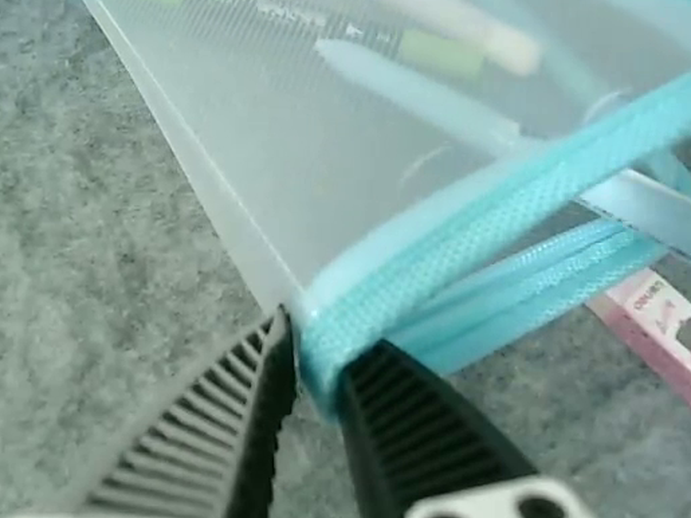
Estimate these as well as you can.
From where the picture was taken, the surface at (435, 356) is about 14.6 cm away.
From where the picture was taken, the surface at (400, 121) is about 18.4 cm away.
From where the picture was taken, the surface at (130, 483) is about 8.5 cm away.
